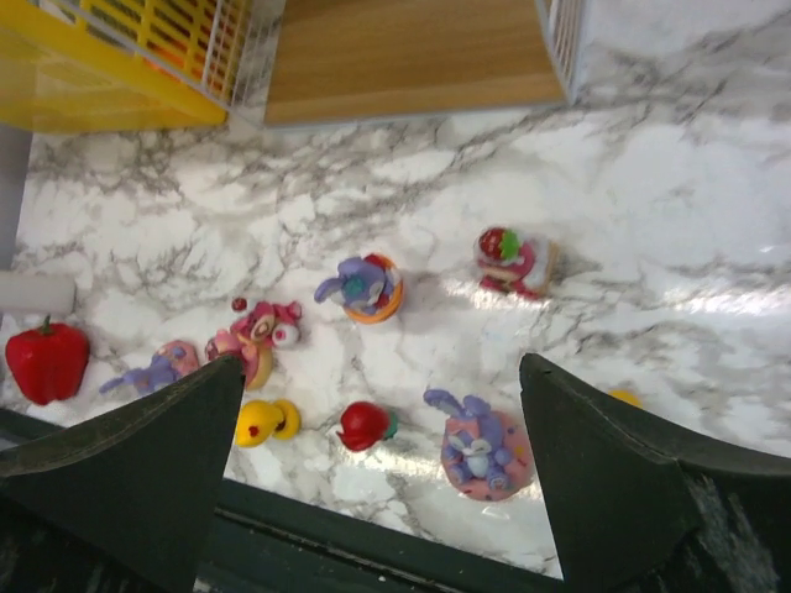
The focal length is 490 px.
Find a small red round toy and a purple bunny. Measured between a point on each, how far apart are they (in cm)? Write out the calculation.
Small red round toy: pixel (366, 423), depth ≈ 34.6 cm
Purple bunny: pixel (476, 454), depth ≈ 31.0 cm
Offset in the image plane ≈ 7.4 cm
Depth offset = 34.6 - 31.0 = 3.6 cm
Straight-line distance = √(offset in the image plane² + depth offset²) = √(7.4² + 3.6²) = 8.2 cm
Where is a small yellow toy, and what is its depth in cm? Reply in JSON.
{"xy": [262, 420], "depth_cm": 39.0}
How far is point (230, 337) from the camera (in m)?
0.44
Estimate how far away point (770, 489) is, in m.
0.05
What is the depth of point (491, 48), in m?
0.37
